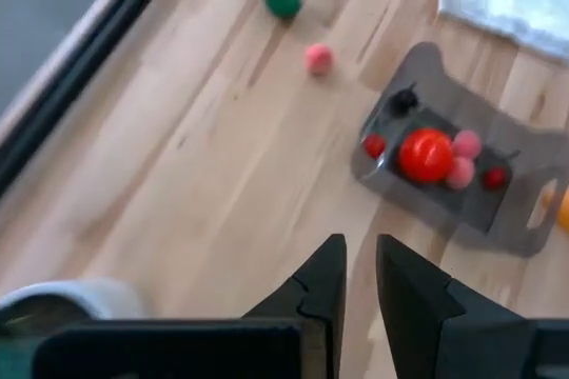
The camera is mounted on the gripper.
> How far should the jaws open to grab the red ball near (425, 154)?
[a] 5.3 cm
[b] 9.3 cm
a
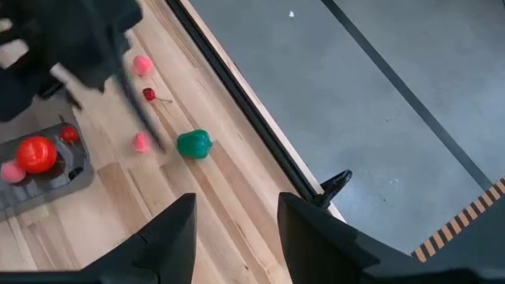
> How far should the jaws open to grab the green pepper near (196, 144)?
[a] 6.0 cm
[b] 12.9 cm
a
